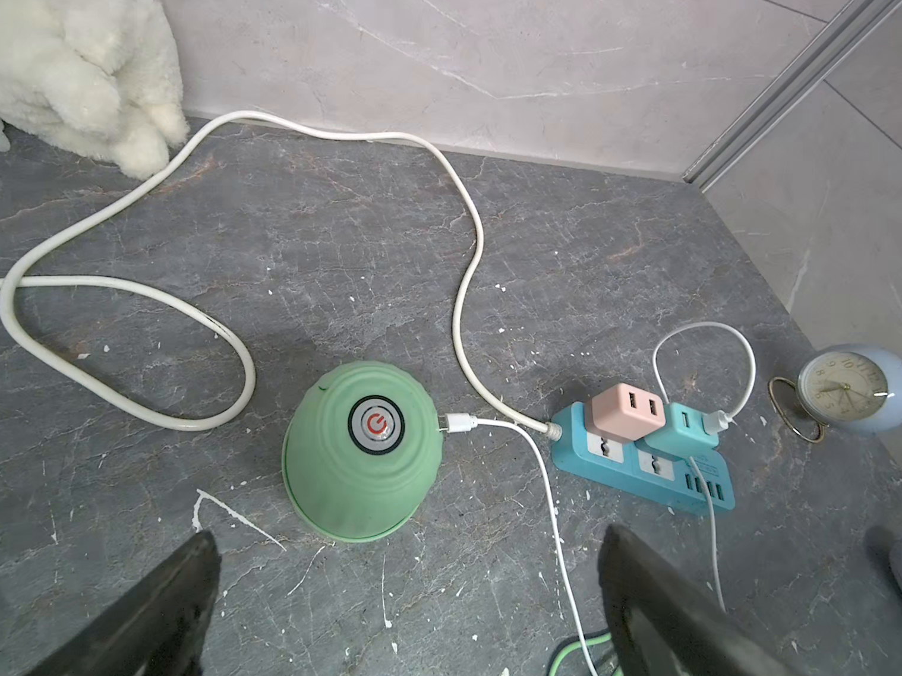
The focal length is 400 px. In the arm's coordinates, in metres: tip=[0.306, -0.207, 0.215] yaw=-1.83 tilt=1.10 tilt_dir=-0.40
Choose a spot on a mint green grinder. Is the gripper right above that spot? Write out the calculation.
Mint green grinder: at (362, 446)
Going straight down, the gripper lands at: (324, 601)
Error right in the image: about 0.001 m
Error up in the image: about 0.056 m
Image right, in the arm's axes = (cos(yaw), sin(yaw)) = (cos(-1.83), sin(-1.83)) = (-0.256, -0.967)
Image up, in the arm's axes = (-sin(yaw), cos(yaw)) = (0.967, -0.256)
Move = error right * image right + error up * image up = 0.001 * (-0.256, -0.967) + 0.056 * (0.967, -0.256) = (0.054, -0.015) m
Target = tip + move = (0.306, -0.207) + (0.054, -0.015) = (0.360, -0.222) m
Length of the move = sqrt(0.054^2 + (-0.015)^2) = 0.056 m
Lined up (within 0.02 m)? 0.056 >= 0.02, so no
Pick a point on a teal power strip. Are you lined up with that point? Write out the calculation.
Teal power strip: at (628, 468)
Going straight down, the gripper lands at: (324, 601)
Error right in the image: about 0.237 m
Error up in the image: about 0.089 m
Image right, in the arm's axes = (cos(yaw), sin(yaw)) = (cos(-1.83), sin(-1.83)) = (-0.256, -0.967)
Image up, in the arm's axes = (-sin(yaw), cos(yaw)) = (0.967, -0.256)
Move = error right * image right + error up * image up = 0.237 * (-0.256, -0.967) + 0.089 * (0.967, -0.256) = (0.025, -0.252) m
Target = tip + move = (0.306, -0.207) + (0.025, -0.252) = (0.331, -0.459) m
Length of the move = sqrt(0.025^2 + (-0.252)^2) = 0.253 m
Lined up (within 0.02 m)? 0.253 >= 0.02, so no
